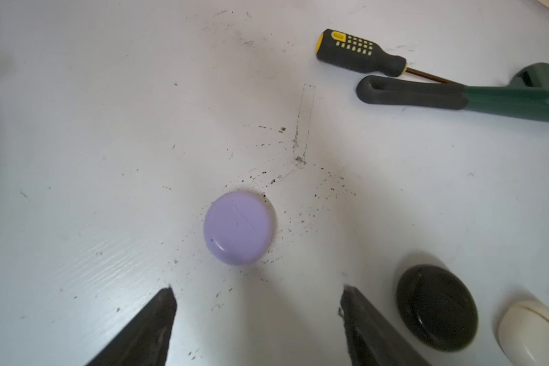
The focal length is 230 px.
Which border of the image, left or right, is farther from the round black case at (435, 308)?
Left

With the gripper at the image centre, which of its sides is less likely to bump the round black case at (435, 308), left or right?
Left

